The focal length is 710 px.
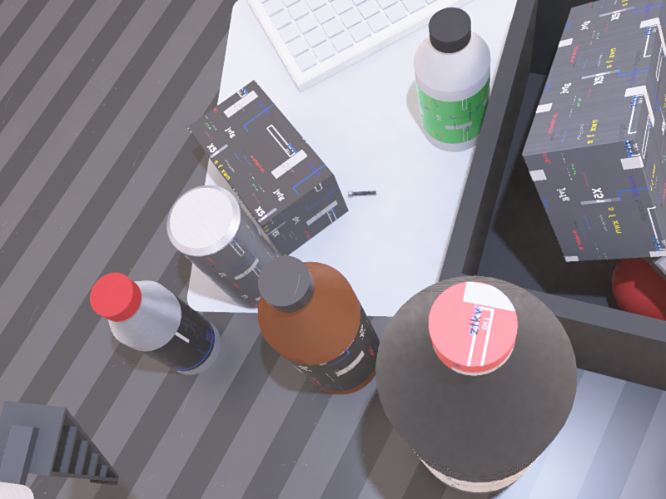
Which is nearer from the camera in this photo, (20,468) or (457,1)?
(20,468)

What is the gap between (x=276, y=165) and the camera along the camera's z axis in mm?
561

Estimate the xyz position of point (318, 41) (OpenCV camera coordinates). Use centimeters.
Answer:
(-1.4, -19.5, 66.3)

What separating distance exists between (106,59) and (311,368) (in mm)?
438

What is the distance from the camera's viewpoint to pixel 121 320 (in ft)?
1.532

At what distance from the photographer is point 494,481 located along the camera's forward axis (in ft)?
1.232

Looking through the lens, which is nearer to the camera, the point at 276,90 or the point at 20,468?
the point at 20,468

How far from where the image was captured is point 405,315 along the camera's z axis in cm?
31.4

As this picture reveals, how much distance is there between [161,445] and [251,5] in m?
0.424

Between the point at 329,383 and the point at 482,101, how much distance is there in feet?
0.820

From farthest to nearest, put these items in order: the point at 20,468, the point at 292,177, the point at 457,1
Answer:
1. the point at 457,1
2. the point at 292,177
3. the point at 20,468

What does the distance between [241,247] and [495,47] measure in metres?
0.317

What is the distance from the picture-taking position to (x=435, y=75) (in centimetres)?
52.5

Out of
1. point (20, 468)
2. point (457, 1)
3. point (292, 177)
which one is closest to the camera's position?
point (20, 468)

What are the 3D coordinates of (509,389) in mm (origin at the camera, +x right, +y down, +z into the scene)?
(66, 53, 267)

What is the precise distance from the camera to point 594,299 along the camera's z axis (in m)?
0.543

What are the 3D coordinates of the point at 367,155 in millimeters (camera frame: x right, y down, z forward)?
(31, -84, 629)

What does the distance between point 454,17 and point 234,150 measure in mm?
199

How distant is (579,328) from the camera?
439 mm

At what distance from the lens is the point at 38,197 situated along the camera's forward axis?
0.680 m

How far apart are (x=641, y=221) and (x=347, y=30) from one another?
35.8cm

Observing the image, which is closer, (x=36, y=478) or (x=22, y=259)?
(x=36, y=478)

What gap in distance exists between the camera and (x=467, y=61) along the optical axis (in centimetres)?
51.6
